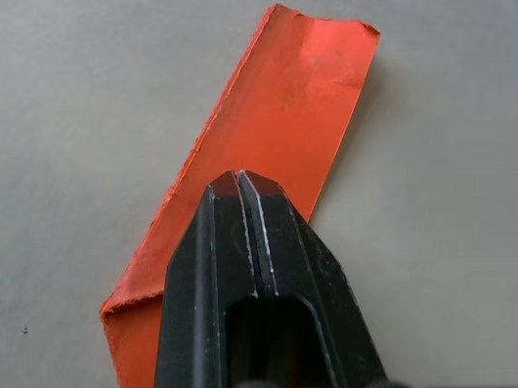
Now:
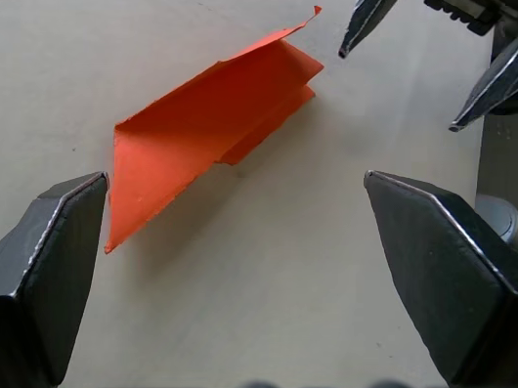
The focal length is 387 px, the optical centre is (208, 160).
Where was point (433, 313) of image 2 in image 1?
on the gripper
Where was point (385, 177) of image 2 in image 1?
on the gripper
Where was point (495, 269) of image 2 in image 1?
on the gripper
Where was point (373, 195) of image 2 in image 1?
on the gripper
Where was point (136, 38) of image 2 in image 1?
[62, 74]
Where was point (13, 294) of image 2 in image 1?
on the gripper
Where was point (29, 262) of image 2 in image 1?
on the gripper
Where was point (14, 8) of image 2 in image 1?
out of view
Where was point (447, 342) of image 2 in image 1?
on the gripper
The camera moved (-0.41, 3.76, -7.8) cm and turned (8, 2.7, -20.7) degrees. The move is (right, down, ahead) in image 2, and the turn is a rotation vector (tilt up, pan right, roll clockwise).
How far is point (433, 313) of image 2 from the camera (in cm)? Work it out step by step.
Match in image 1: it moves with the camera, so can't triangulate
Estimated depth ≈ 7.2 cm
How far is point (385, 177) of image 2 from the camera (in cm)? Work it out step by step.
Match in image 1: it moves with the camera, so can't triangulate
Estimated depth ≈ 9.5 cm
